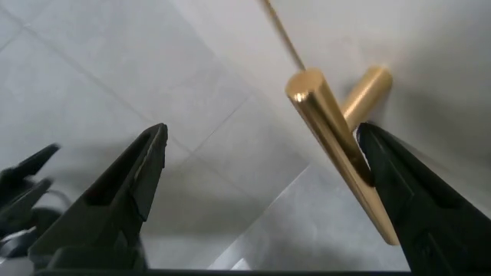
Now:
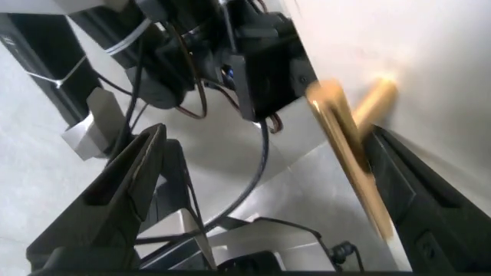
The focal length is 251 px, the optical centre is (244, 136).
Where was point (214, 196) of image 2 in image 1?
[192, 259]
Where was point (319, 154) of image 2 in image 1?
[292, 192]
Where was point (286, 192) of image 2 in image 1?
[267, 239]
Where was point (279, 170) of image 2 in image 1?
[256, 216]
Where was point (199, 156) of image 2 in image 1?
[167, 221]
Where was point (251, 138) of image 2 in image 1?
[219, 191]
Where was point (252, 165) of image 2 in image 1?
[226, 218]
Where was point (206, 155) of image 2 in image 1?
[174, 218]
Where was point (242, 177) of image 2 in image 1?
[218, 232]
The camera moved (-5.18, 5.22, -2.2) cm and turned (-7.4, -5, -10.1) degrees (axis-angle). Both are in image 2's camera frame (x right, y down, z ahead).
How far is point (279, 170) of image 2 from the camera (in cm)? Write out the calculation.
Match in image 1: (256, 216)
Lens distortion: small
Corrected for the turn = (256, 216) rotated by (7.4, 5, 10.1) degrees = (266, 185)
Disparity in y = 185 − 170 = 15 px
Pixels from centre = 185 − 136 = 49 px
Depth = (focal length × move down − pixels from centre × move ahead) ÷ disparity = (251 × 5.22 − 49 × (-2.2)) ÷ 15 = (1310.22 − (-107.8)) ÷ 15 = 1418.02 ÷ 15 = 94.5 cm
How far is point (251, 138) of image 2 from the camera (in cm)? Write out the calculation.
Match in image 1: (219, 191)
Lens distortion: small
Corrected for the turn = (219, 191) rotated by (7.4, 5, 10.1) degrees = (235, 155)
Disparity in y = 155 − 138 = 17 px
Pixels from centre = 155 − 136 = 19 px
Depth = (focal length × move down − pixels from centre × move ahead) ÷ disparity = (251 × 5.22 − 19 × (-2.2)) ÷ 17 = (1310.22 − (-41.8)) ÷ 17 = 1352.02 ÷ 17 = 79.5 cm
